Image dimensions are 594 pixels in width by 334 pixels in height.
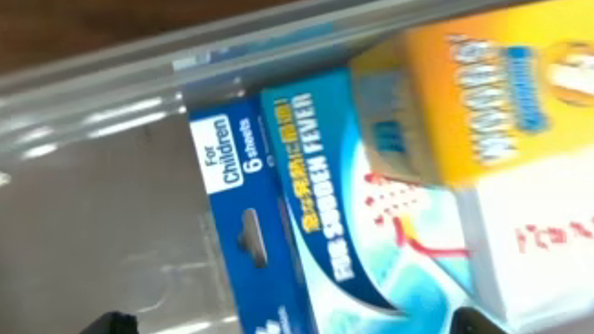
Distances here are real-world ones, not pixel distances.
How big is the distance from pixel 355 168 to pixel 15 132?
118 mm

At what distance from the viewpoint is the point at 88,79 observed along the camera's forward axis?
207mm

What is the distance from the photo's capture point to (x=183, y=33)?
212 millimetres

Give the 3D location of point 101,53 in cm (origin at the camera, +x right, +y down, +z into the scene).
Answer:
(-7.0, -4.0, 20.7)

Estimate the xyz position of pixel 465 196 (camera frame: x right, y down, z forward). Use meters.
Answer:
(0.053, 0.009, 0.192)

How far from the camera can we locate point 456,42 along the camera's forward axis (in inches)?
5.63

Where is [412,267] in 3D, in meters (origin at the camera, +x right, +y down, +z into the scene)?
(0.038, 0.033, 0.201)

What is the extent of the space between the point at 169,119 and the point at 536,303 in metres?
0.135

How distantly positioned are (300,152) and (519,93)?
0.073 meters

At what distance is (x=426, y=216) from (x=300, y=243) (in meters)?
0.044

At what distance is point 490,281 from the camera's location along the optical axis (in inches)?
7.37

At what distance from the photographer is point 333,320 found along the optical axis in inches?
7.75

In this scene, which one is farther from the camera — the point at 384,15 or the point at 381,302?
the point at 384,15

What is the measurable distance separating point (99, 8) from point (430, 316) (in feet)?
0.513

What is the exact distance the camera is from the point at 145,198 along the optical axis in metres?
0.213

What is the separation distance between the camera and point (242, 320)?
21.4cm

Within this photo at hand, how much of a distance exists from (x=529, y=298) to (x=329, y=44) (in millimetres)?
109

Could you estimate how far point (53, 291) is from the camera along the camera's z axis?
0.685 ft

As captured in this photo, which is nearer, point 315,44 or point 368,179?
point 368,179

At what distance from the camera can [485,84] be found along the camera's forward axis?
14.4 cm
